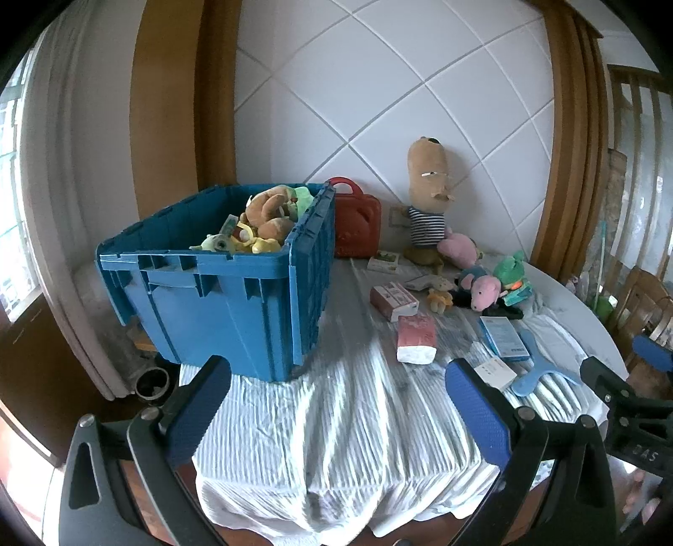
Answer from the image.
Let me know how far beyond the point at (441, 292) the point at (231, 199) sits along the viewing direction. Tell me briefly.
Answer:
11.8 cm behind.
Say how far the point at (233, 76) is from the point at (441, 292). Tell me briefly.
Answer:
About 102.7 cm, straight-line.
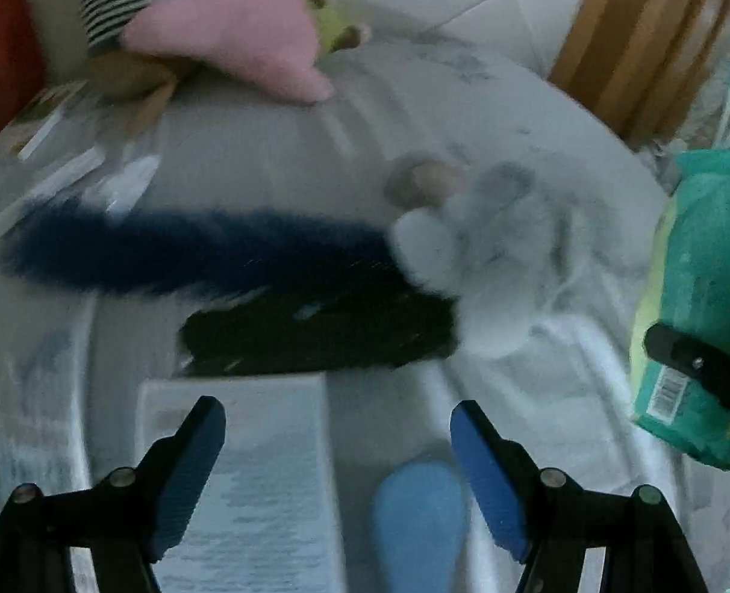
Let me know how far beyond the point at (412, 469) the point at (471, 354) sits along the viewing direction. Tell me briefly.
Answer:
4.6 cm behind.
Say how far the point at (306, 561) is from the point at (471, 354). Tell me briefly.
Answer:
About 15.7 cm, straight-line.
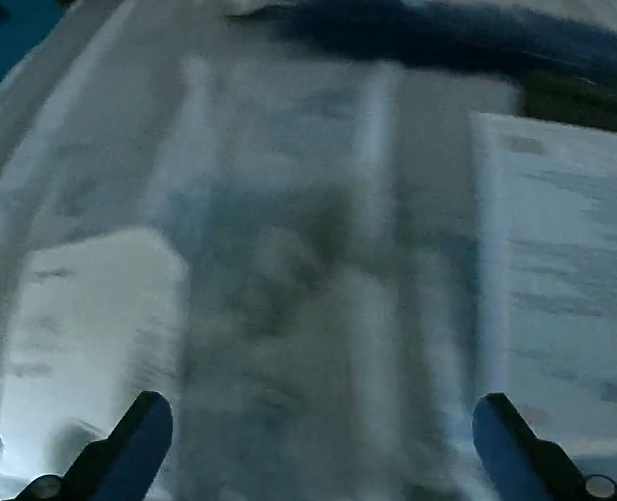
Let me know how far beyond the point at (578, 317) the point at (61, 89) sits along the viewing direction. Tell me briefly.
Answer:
19.7 cm behind.
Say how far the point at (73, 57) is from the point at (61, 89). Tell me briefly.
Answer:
About 6.9 cm, straight-line.
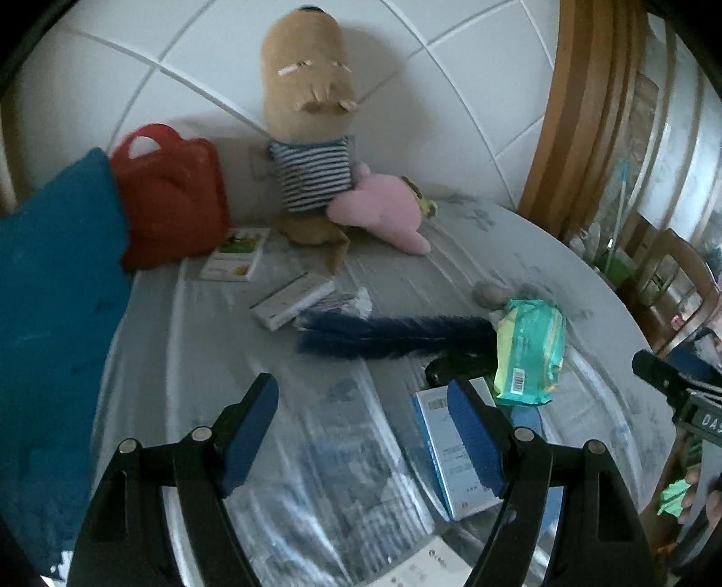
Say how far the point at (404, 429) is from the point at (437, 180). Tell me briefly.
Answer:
About 68.1 cm, straight-line.
